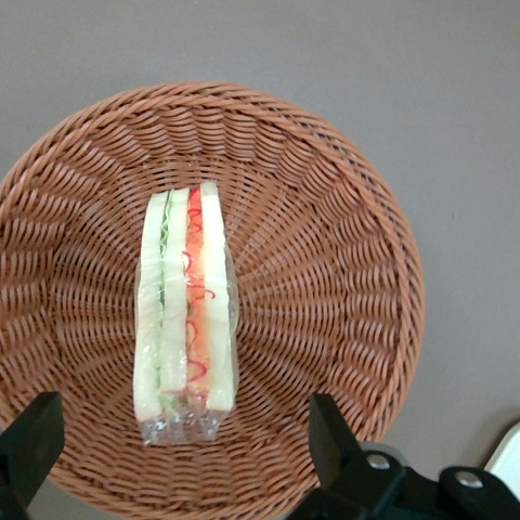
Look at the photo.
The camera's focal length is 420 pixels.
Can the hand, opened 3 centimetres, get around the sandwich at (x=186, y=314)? no
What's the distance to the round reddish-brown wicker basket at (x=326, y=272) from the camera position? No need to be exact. 30 centimetres
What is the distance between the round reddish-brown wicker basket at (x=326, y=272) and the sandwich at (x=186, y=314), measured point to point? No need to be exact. 13 centimetres
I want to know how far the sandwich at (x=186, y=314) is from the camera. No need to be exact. 22 centimetres
